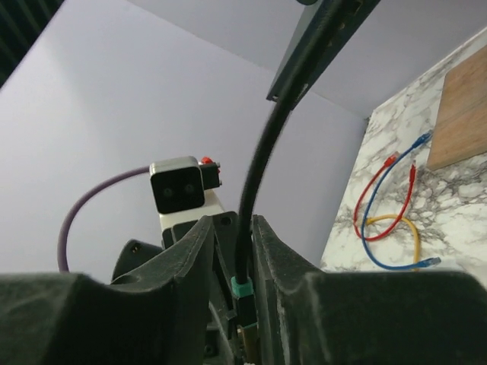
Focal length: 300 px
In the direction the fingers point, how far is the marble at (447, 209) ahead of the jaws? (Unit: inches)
Approx. 6.7 inches.

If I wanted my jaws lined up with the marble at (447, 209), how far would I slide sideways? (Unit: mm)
Something like 307 millimeters right.

